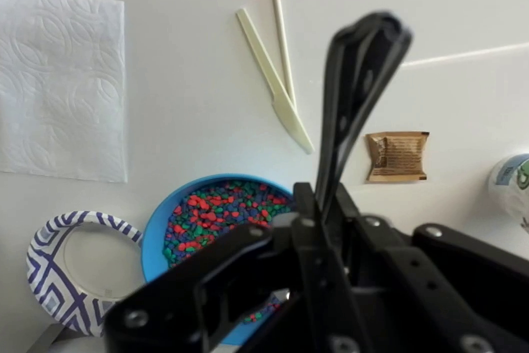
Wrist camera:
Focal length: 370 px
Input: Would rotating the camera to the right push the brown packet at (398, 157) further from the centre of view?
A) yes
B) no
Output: B) no
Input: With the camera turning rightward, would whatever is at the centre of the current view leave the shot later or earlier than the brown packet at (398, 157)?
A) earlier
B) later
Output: A) earlier
